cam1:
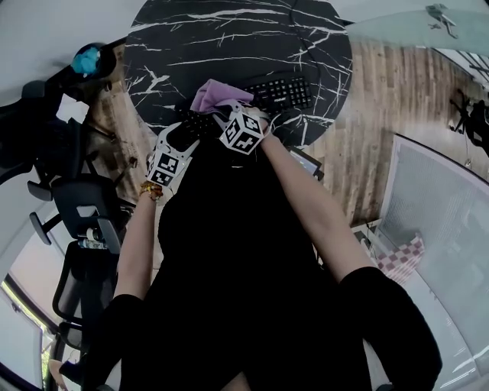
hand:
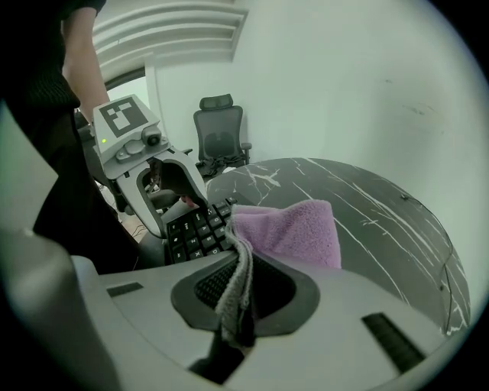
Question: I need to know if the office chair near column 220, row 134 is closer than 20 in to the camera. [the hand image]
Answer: no

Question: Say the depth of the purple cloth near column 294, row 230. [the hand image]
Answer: 4.1 in

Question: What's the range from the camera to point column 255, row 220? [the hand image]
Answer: 4.9 in

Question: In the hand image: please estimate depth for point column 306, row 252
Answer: 3.6 in

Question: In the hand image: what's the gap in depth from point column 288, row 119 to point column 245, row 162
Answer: 16.7 in

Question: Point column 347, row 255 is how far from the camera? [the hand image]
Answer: 4.7 in

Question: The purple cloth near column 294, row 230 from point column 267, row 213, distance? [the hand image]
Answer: 1.3 in

